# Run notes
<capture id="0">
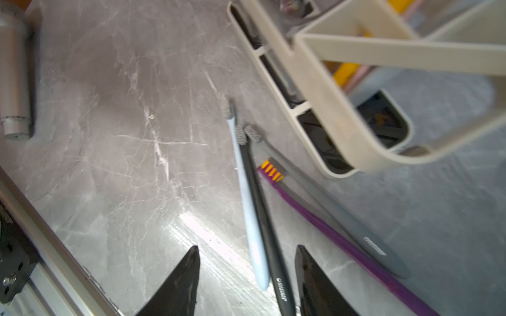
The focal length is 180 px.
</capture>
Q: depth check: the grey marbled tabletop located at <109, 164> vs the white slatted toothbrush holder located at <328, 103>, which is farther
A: the grey marbled tabletop
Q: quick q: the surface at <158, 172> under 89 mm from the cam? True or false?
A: false
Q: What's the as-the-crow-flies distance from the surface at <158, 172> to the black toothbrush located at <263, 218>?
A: around 139 mm
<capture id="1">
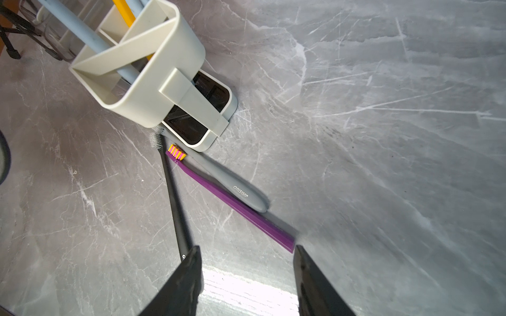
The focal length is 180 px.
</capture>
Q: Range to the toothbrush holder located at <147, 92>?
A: around 125 mm
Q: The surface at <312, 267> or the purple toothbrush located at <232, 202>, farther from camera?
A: the purple toothbrush located at <232, 202>
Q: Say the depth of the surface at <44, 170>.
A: around 300 mm
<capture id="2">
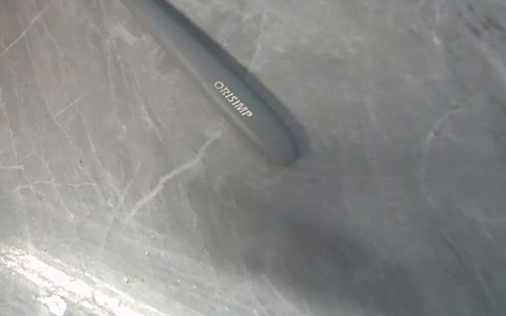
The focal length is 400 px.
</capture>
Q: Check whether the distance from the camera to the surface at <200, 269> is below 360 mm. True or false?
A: true
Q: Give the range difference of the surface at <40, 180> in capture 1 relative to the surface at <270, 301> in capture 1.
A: around 131 mm
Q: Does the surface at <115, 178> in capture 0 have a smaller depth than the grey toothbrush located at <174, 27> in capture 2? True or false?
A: false
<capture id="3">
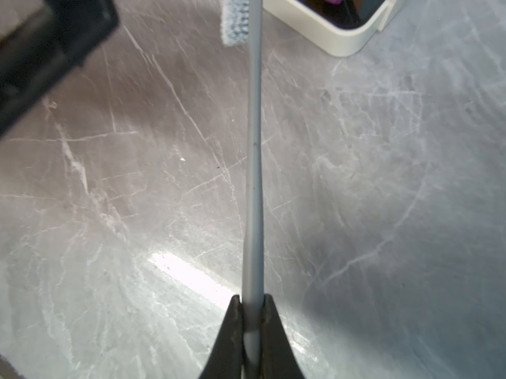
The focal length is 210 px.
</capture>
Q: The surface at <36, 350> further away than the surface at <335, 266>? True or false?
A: true
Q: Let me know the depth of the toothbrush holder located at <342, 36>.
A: around 129 mm
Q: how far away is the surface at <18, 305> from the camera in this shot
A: around 178 mm
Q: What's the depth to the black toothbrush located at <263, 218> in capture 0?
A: around 180 mm
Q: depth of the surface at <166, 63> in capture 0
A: around 245 mm
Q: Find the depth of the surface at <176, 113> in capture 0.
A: around 228 mm
